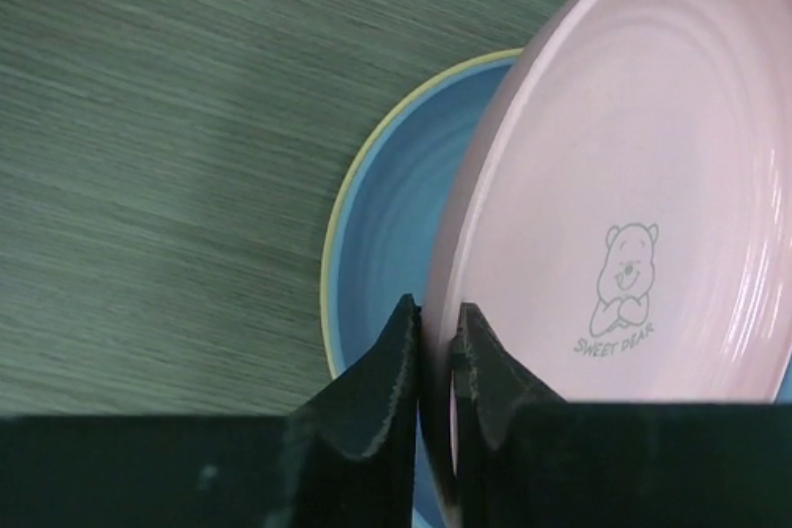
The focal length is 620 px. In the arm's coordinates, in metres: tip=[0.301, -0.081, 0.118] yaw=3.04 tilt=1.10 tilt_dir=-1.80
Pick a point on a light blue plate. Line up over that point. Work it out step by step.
Light blue plate: pixel (383, 202)
Where the gripper would land: (381, 339)
Offset right in the image: about -0.005 m
Offset up in the image: about 0.046 m
Image right, in the arm's axes = (cos(yaw), sin(yaw)) = (cos(3.04), sin(3.04)) = (-0.995, 0.101)
Image up, in the arm's axes = (-sin(yaw), cos(yaw)) = (-0.101, -0.995)
Move = offset right * image right + offset up * image up = -0.005 * (-0.995, 0.101) + 0.046 * (-0.101, -0.995) = (0.000, -0.046) m
Goal = tip + move = (0.301, -0.081) + (0.000, -0.046) = (0.301, -0.127) m
Distance to move = sqrt(0.000^2 + (-0.046)^2) = 0.046 m
Lined up to begin with (within 0.02 m)? 0.046 >= 0.02, so no
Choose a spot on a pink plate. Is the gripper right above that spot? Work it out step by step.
Pink plate: pixel (658, 194)
Where the gripper would land: (381, 339)
Offset right in the image: about 0.077 m
Offset up in the image: about 0.042 m
Image right, in the arm's axes = (cos(yaw), sin(yaw)) = (cos(3.04), sin(3.04)) = (-0.995, 0.101)
Image up, in the arm's axes = (-sin(yaw), cos(yaw)) = (-0.101, -0.995)
Move = offset right * image right + offset up * image up = 0.077 * (-0.995, 0.101) + 0.042 * (-0.101, -0.995) = (-0.081, -0.034) m
Goal = tip + move = (0.301, -0.081) + (-0.081, -0.034) = (0.220, -0.115) m
Distance to move = sqrt((-0.081)^2 + (-0.034)^2) = 0.088 m
Lined up (within 0.02 m)? 0.088 >= 0.02, so no
